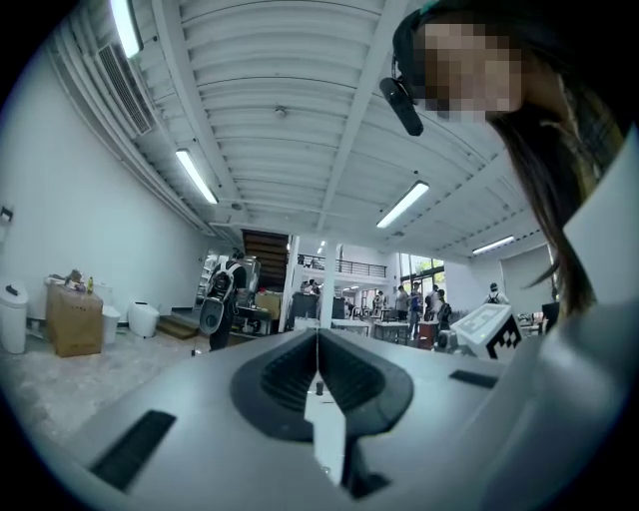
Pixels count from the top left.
**Looking at this photo, is the spot at pixel (387, 159) farther from the camera than the spot at pixel (332, 261)? (Y/N)**
N

**Pick the farther one: the spot at pixel (246, 132) or the spot at pixel (241, 215).**
the spot at pixel (241, 215)

**Work out how far the spot at pixel (332, 261) is from the spot at pixel (241, 215). [meters]**
2.30 m

**How far away does the spot at pixel (423, 245) sit from the point where this was shot? [meters]**
3.72 m

**Say how far the spot at pixel (423, 245) is from the spot at pixel (278, 178). [meters]**
4.03 m

**Tell me the distance from the viewpoint to the spot at pixel (266, 236). [meters]**
3.83 m

**Can you tell how far the spot at pixel (278, 178) is from the camera? [meters]**
2.13 m

